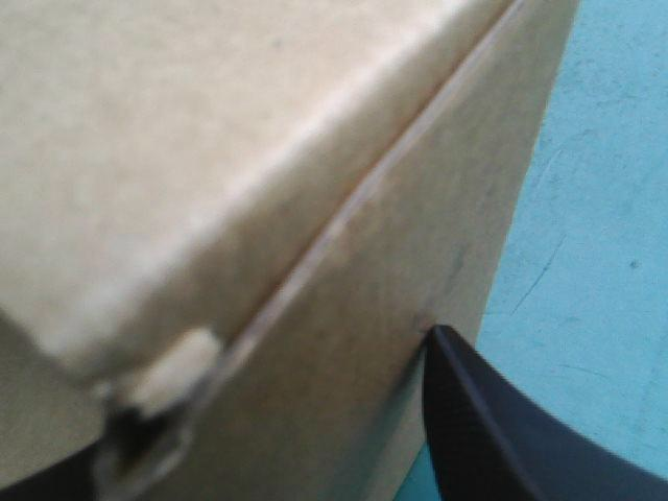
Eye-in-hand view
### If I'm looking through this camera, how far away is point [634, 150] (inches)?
~10.2 inches

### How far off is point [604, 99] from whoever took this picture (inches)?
~10.9 inches

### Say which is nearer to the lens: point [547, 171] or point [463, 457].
Point [463, 457]

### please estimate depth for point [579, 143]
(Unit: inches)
~10.5 inches

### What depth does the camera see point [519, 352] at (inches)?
~8.8 inches

